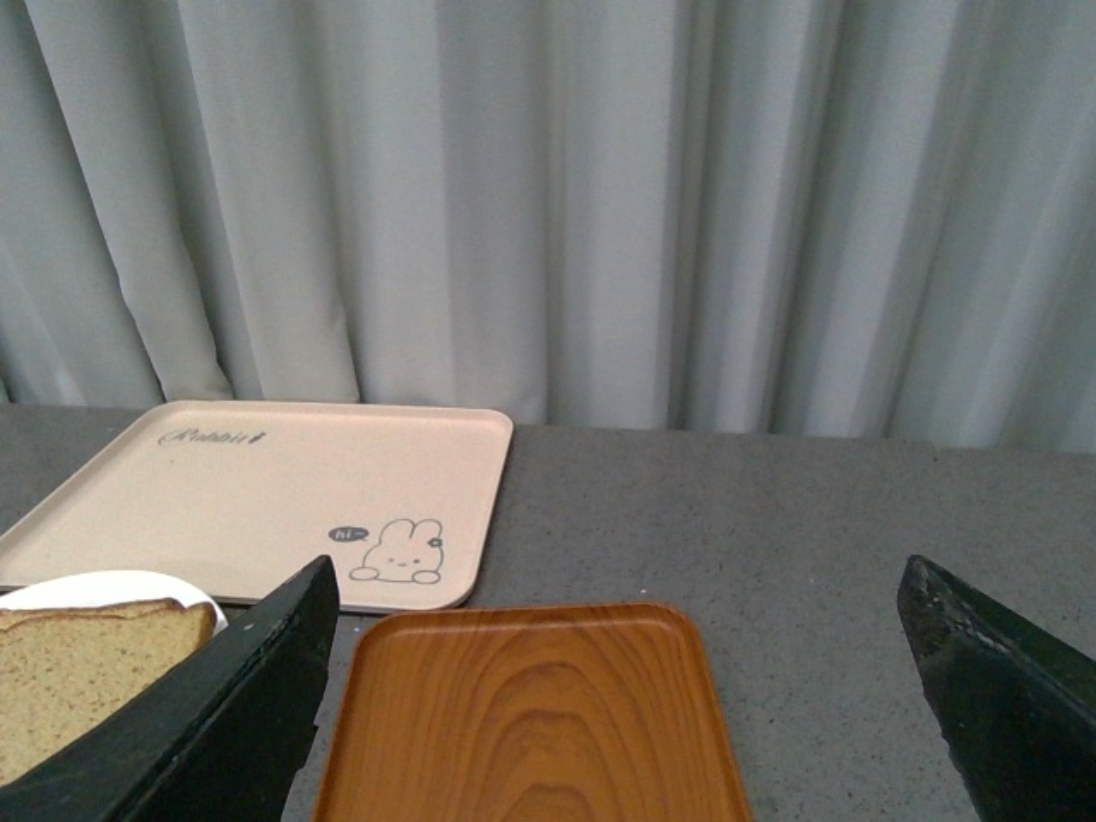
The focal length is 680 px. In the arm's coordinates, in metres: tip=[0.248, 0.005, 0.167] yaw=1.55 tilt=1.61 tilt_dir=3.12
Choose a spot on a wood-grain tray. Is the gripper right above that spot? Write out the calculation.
Wood-grain tray: pixel (572, 711)
Spot straight below the gripper: below the picture
Error right in the picture ≈ -0.002 m
Error up in the picture ≈ 0.196 m
Picture right, in the arm's axes = (cos(yaw), sin(yaw)) = (cos(1.55), sin(1.55)) = (0.021, 1.000)
Picture up, in the arm's axes = (-sin(yaw), cos(yaw)) = (-1.000, 0.021)
Move = error right × picture right + error up × picture up = -0.002 × (0.021, 1.000) + 0.196 × (-1.000, 0.021) = (-0.196, 0.002) m
Goal = tip + move = (0.248, 0.005) + (-0.196, 0.002) = (0.052, 0.007) m
Length of the move = √((-0.196)² + 0.002²) = 0.196 m
Lined up (within 0.02 m)? 0.196 ≥ 0.02, so no
